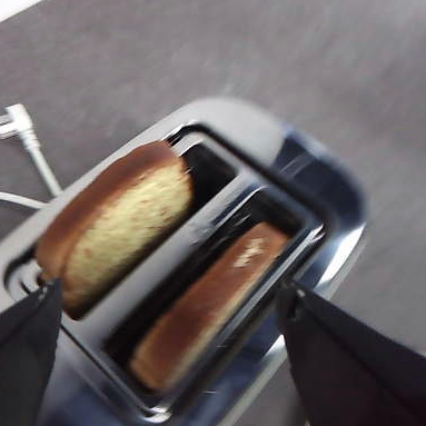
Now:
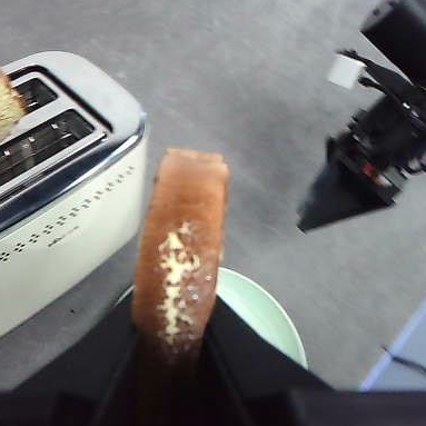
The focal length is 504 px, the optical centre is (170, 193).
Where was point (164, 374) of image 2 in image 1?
moved
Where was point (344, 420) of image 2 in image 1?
on the gripper
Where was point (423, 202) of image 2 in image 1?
out of view
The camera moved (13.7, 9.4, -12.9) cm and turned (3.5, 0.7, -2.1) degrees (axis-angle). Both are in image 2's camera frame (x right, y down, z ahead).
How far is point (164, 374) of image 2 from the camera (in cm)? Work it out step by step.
In image 1: it moved, so can't triangulate
Depth ≈ 9.7 cm
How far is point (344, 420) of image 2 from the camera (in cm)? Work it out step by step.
In image 1: it moves with the camera, so can't triangulate
Depth ≈ 5.3 cm
